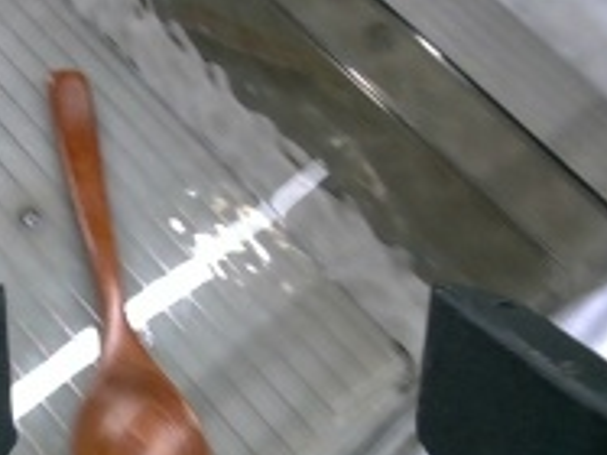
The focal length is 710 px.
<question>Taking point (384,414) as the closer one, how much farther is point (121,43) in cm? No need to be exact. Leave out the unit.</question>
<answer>4</answer>
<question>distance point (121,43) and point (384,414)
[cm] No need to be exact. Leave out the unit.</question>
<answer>17</answer>
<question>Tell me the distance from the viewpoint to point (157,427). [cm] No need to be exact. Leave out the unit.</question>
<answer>19</answer>
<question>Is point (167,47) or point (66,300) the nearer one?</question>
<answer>point (66,300)</answer>
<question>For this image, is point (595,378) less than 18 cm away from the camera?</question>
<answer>yes</answer>
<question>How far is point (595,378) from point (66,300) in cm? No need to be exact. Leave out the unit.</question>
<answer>18</answer>
